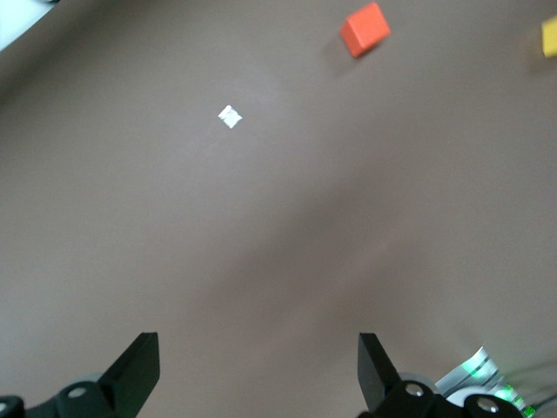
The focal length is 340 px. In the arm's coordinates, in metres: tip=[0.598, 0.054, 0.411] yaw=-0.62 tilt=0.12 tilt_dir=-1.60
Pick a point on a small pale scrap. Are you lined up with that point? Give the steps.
Small pale scrap: at (230, 116)
Where the gripper would land: (258, 204)
Offset right in the picture ≈ -0.042 m
Offset up in the picture ≈ 0.145 m
Picture right, in the arm's axes = (cos(yaw), sin(yaw)) = (cos(-0.62), sin(-0.62)) = (0.814, -0.581)
Picture up, in the arm's axes = (-sin(yaw), cos(yaw)) = (0.581, 0.814)
Move = offset right × picture right + offset up × picture up = -0.042 × (0.814, -0.581) + 0.145 × (0.581, 0.814) = (0.050, 0.142) m
New position = tip + move = (0.598, 0.054) + (0.050, 0.142) = (0.648, 0.196) m
Length of the move = √(0.050² + 0.142²) = 0.151 m
Lined up (within 0.02 m)? 0.151 ≥ 0.02, so no
